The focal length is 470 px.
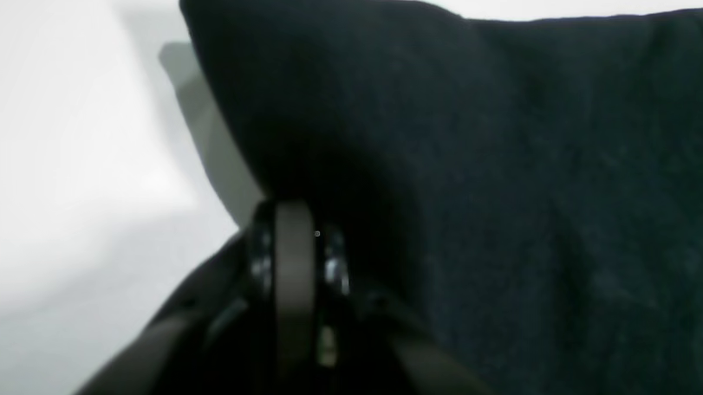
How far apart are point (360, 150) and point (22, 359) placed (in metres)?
0.093

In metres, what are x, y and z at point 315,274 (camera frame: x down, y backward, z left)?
(0.016, -0.097, 0.008)

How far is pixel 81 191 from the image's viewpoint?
0.111 metres

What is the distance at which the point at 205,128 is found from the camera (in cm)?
12.8

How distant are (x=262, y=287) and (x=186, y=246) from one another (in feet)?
0.117

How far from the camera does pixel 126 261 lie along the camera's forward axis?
0.111 m

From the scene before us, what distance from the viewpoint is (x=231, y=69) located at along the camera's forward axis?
0.375 ft

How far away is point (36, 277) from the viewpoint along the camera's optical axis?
10.2 cm

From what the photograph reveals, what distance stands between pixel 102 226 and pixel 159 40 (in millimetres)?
55

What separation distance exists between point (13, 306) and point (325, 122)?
8.5 cm

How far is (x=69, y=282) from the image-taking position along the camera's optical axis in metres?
0.104

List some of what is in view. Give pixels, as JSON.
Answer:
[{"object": "black cloth", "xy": [547, 203]}]

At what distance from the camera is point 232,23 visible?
0.114 m

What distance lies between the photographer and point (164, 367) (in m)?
0.066

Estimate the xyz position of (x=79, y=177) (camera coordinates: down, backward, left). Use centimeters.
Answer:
(-0.5, -11.2, 6.9)
